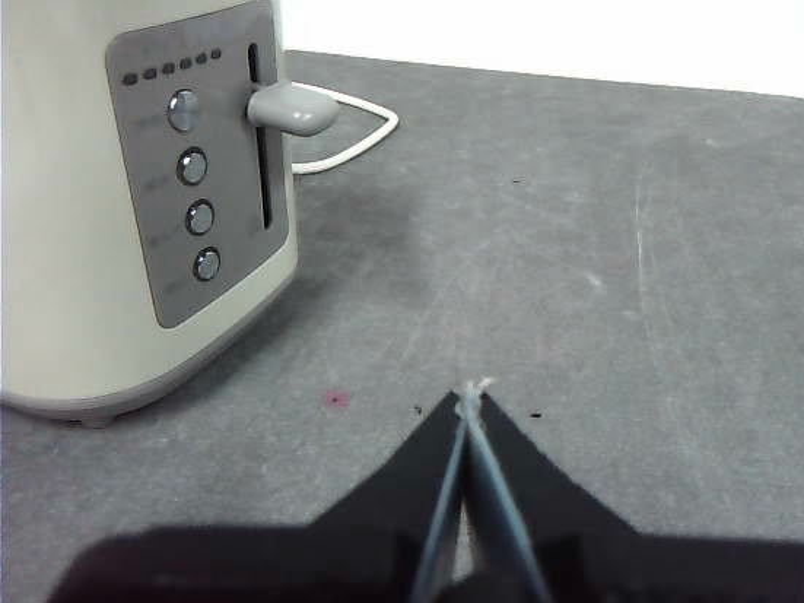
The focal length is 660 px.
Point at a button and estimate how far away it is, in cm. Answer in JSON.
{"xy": [183, 104], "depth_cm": 22.7}
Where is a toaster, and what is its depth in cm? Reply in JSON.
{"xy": [151, 104], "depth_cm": 21.4}
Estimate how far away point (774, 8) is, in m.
0.690
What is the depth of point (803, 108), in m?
0.727
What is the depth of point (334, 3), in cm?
70.5
